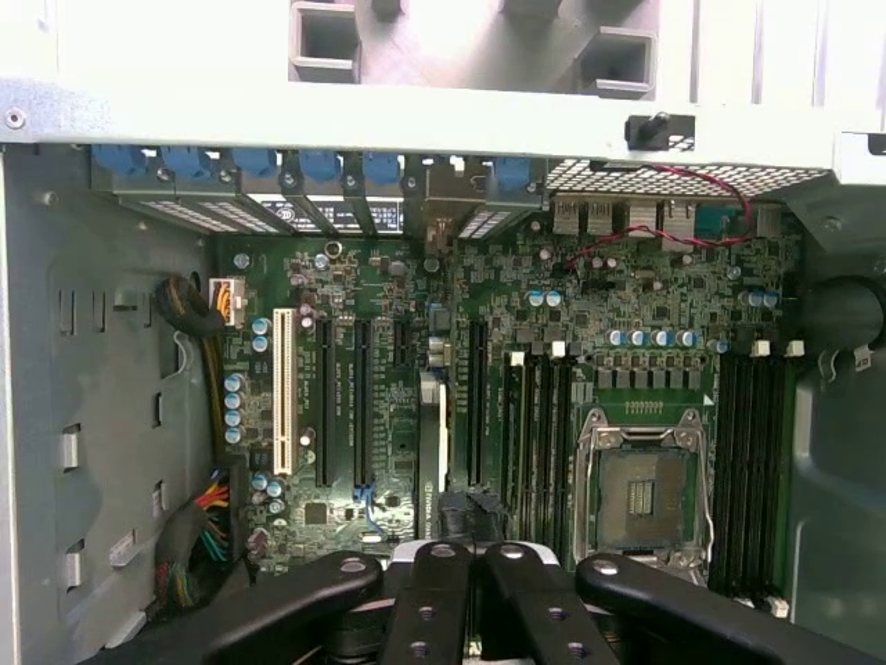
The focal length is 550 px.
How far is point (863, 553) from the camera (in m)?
0.27
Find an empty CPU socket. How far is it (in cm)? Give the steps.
Pixel: (643, 492)
Edges: (641, 553), (643, 424)
Apparent size = √((643 − 641)² + (553 − 424)²) = 129 px
Physical size ≈ 7.5 cm
Distance from the camera = focal length × physical size ÷ apparent size = 550 × 7.5 ÷ 129 = 32.0 cm
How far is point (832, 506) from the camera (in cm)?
28.7
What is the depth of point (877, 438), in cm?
26.1
